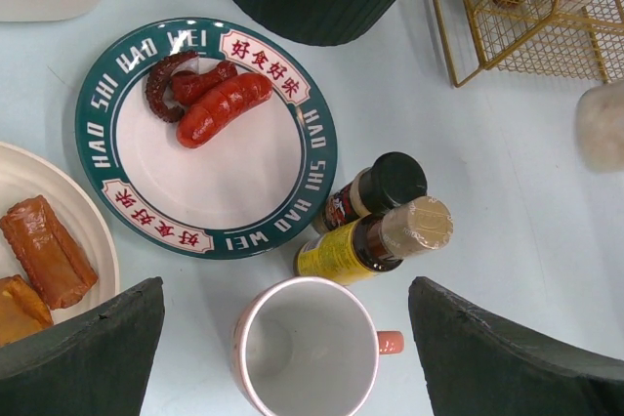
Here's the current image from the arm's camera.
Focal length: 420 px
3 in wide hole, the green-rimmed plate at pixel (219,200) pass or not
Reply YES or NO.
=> NO
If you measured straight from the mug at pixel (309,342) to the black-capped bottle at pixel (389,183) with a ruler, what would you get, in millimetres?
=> roughly 122 mm
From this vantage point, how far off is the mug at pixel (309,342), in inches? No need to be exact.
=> roughly 12 in
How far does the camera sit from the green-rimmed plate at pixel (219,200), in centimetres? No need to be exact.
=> roughly 33 cm
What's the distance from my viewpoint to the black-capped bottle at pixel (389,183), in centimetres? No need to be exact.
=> roughly 26 cm
